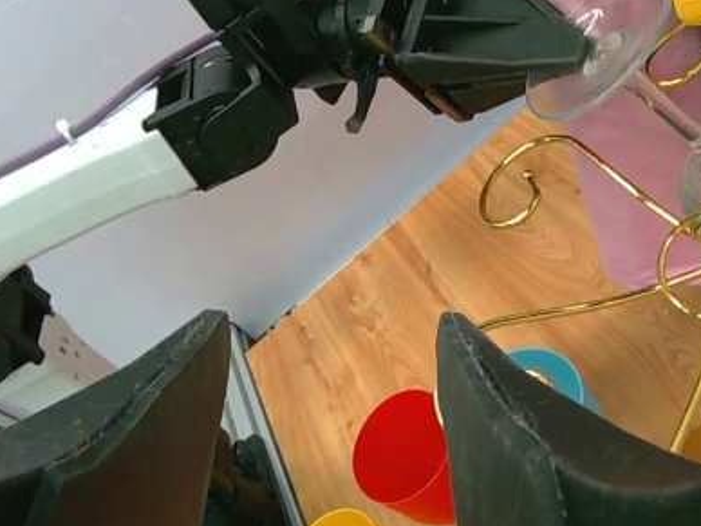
Estimate depth: the blue bowl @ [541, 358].
[A] 22.8 centimetres
[B] 47.8 centimetres
B
Where's the blue bowl relative to the claw, left or right?
[A] right
[B] left
A
